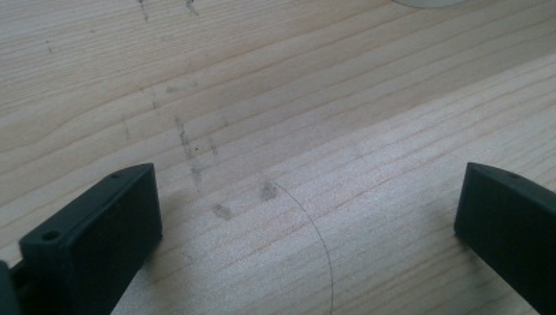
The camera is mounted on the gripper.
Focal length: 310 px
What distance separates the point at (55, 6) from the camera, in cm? The point at (55, 6) sits about 14.9 centimetres away.
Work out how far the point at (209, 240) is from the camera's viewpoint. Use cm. Close to 10.3 centimetres.
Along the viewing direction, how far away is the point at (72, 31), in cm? Looks like 14.2 centimetres.
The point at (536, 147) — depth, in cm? It's 12.0 centimetres away.
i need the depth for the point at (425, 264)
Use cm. 10.1 centimetres or so.
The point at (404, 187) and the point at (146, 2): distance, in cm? Roughly 14.7 centimetres.
